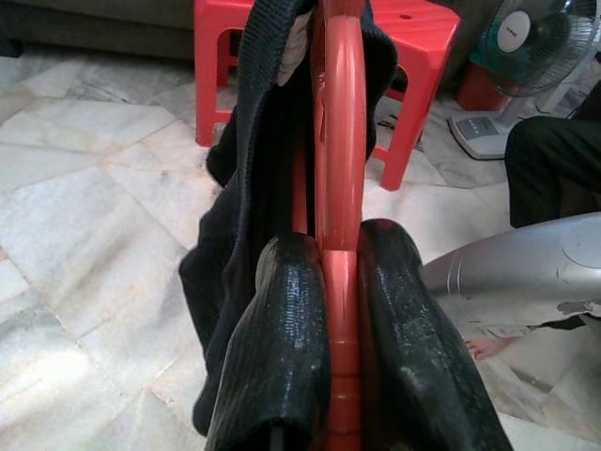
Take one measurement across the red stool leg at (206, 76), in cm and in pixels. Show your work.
True size ~ 34.1 cm
Edge pixels: (206, 29), (206, 146)
Size in pixels = 146 - 29 = 117 px
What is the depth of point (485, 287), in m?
0.367
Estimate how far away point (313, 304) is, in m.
0.066
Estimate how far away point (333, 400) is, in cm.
6.7
